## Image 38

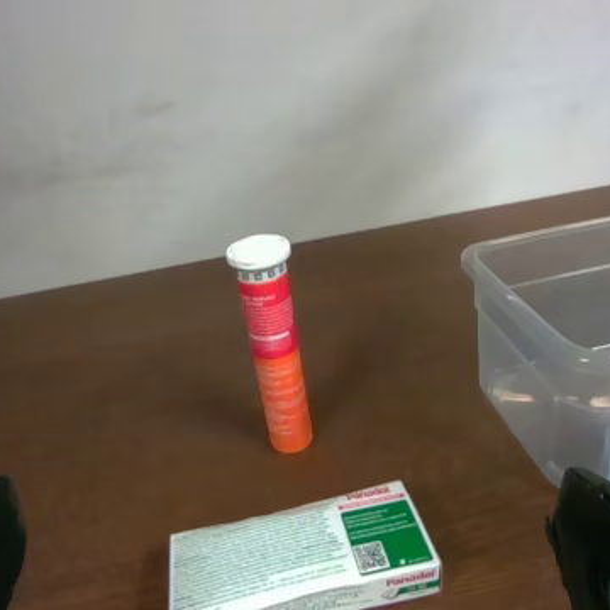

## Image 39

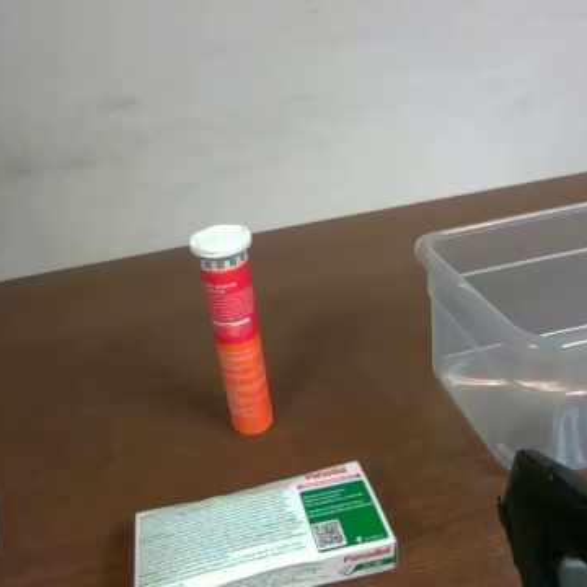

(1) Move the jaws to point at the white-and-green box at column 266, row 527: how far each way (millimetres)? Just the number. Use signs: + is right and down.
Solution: (6, 139)
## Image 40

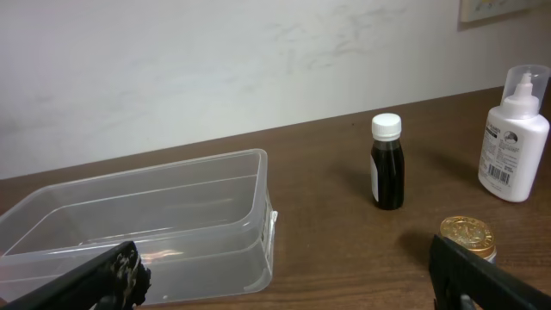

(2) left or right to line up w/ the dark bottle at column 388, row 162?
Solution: right
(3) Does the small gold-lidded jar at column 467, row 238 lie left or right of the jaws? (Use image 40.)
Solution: right
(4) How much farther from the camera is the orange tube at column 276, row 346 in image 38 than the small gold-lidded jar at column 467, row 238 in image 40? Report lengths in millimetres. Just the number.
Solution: 85
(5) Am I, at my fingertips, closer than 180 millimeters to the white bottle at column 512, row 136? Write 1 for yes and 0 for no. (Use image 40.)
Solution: 0
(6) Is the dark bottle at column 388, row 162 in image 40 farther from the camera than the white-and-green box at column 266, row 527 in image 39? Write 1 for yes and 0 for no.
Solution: 1
